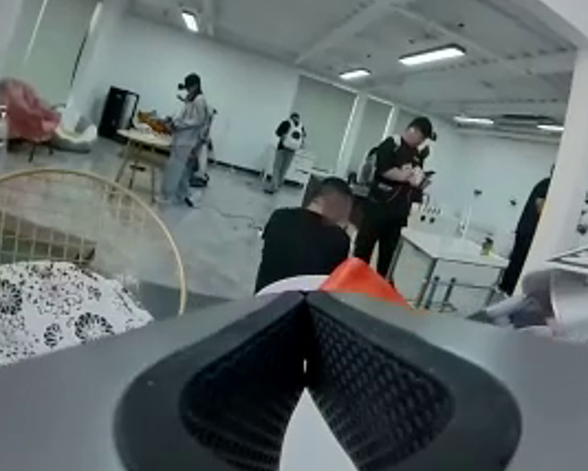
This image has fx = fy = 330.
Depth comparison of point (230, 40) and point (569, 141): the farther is point (230, 40).
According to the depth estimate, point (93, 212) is 2.8 m from the camera.
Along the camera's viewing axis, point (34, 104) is 3.3 m out.
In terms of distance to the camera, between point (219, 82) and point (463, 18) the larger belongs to point (219, 82).
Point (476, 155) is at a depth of 5.1 m.
